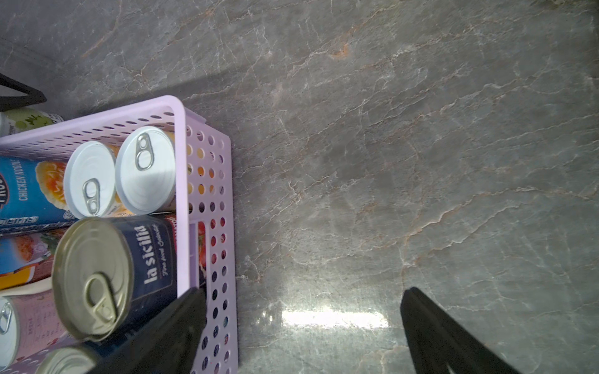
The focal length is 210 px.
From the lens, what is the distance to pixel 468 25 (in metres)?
0.18

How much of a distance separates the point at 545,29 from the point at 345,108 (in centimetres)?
16.5

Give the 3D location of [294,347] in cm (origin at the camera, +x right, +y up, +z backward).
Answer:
(-0.6, -15.0, -20.6)

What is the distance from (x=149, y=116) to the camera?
0.18m

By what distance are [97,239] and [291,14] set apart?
25.9 cm

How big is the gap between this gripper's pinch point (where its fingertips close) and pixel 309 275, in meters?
0.12

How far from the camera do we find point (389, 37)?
201 mm

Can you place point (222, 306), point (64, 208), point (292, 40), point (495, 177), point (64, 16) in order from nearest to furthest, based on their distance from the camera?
point (495, 177) < point (222, 306) < point (292, 40) < point (64, 208) < point (64, 16)

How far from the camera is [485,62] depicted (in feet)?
0.58

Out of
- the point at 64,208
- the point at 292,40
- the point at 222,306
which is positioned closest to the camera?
the point at 222,306

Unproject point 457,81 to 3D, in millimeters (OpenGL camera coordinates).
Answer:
(137, 83, -183)

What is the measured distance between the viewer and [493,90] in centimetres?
17.6

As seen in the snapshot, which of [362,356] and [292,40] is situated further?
[292,40]

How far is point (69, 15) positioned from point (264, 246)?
0.47 meters

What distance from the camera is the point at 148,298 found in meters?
0.14

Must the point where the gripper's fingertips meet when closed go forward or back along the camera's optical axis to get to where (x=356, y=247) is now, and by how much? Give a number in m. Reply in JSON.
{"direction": "forward", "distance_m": 0.101}

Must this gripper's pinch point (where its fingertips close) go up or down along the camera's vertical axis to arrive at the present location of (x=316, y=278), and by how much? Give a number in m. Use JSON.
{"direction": "down", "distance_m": 0.036}

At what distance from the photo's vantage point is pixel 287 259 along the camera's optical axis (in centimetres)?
21.3

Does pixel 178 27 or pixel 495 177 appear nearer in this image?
pixel 495 177

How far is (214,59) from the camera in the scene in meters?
0.25

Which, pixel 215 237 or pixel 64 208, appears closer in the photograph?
pixel 215 237

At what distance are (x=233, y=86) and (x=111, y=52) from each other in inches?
8.62

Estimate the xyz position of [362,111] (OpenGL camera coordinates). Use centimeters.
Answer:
(6.0, 6.4, -20.3)

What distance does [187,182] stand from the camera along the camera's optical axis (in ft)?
0.51

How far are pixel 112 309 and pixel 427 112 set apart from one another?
272 mm

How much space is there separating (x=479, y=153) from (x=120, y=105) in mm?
425

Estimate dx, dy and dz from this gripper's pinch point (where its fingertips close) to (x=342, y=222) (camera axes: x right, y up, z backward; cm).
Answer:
(4.0, 1.5, -10.6)
